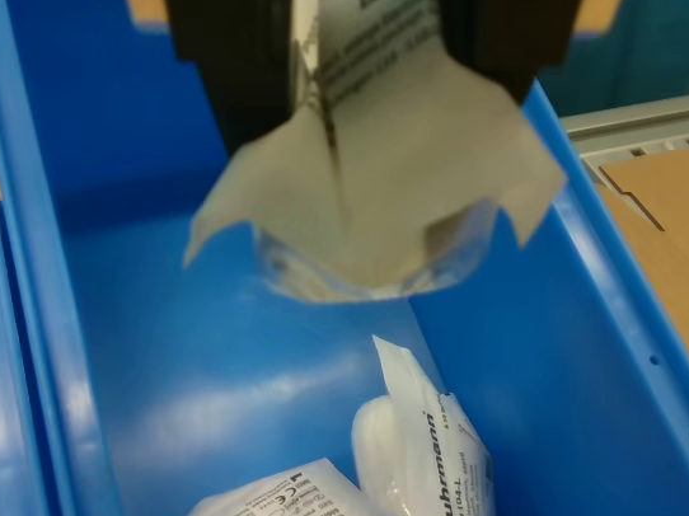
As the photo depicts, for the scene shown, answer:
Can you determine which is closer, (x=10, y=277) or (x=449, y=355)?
(x=10, y=277)

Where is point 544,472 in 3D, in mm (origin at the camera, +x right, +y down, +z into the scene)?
(64, 68, 253)

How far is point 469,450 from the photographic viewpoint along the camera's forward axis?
254 mm

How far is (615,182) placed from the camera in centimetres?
44.5

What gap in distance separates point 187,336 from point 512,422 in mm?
129

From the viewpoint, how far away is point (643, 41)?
23.58 inches

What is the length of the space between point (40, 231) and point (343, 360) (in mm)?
156

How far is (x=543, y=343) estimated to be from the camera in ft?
0.79

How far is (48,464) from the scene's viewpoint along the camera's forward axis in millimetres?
159

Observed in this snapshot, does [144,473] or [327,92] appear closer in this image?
[327,92]

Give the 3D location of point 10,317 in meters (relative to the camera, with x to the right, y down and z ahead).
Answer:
(-0.073, 0.013, 0.171)

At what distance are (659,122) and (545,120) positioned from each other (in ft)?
0.95

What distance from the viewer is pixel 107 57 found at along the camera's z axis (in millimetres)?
263

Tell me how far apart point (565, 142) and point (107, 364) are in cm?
18.4

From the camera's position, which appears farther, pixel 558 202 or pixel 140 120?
pixel 140 120

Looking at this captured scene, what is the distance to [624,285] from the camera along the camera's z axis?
0.21m

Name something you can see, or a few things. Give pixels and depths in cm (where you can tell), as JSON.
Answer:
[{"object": "white packet", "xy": [364, 198]}, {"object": "end blue bin", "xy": [626, 376], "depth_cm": 20.6}]

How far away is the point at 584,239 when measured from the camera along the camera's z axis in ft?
0.71
